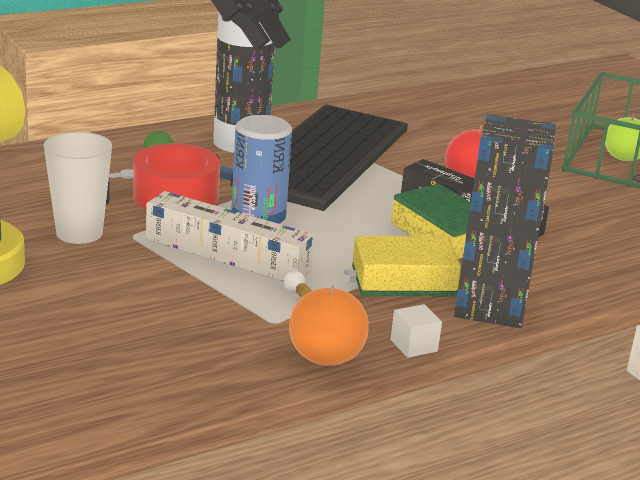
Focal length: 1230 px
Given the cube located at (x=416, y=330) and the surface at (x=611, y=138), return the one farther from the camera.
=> The surface at (x=611, y=138)
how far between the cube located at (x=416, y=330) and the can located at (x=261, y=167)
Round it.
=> 0.3 m
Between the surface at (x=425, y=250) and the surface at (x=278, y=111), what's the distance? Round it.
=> 0.5 m
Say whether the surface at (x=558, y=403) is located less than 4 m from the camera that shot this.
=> Yes
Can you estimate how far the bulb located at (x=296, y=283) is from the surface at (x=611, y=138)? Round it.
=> 0.6 m
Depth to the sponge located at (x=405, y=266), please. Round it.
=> 1.3 m
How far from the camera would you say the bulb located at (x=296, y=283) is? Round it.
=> 1.3 m
